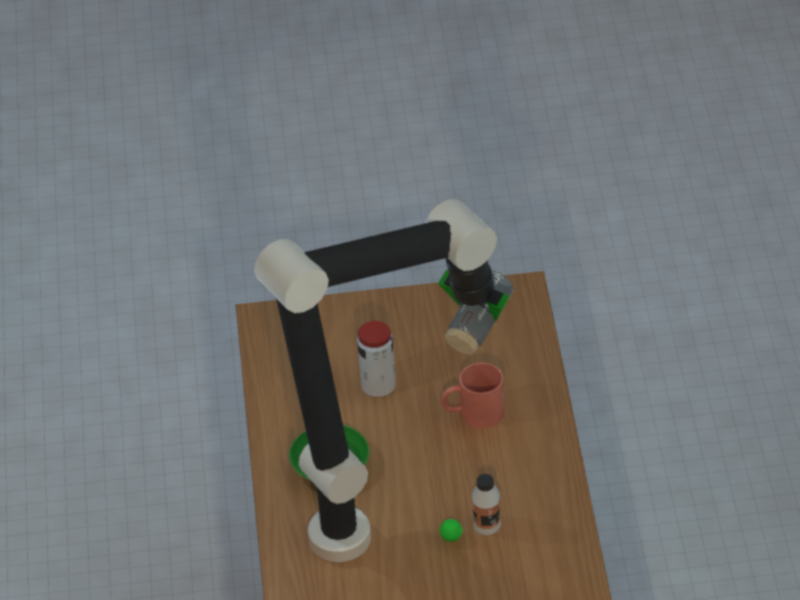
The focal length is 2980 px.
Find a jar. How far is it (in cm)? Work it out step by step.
Position in the image: (376, 358)
Edges: (359, 360), (393, 357)
Apparent span = sqrt((393 - 359)^2 + (360 - 357)^2) = 34 px
Physical span ≈ 6.1 cm
Depth = focal length * physical span / apparent span = 2980 * 6.1 / 34 = 534.6 cm
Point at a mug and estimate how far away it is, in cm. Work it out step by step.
Position in the image: (479, 395)
Edges: (472, 364), (472, 426)
Apparent span = 426 - 364 = 62 px
Physical span ≈ 11.1 cm
Depth = focal length * physical span / apparent span = 2980 * 11.1 / 62 = 533.5 cm
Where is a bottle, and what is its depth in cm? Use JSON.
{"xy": [486, 505], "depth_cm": 512.9}
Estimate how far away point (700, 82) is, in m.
7.112
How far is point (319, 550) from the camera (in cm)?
514.6
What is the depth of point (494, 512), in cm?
514.8
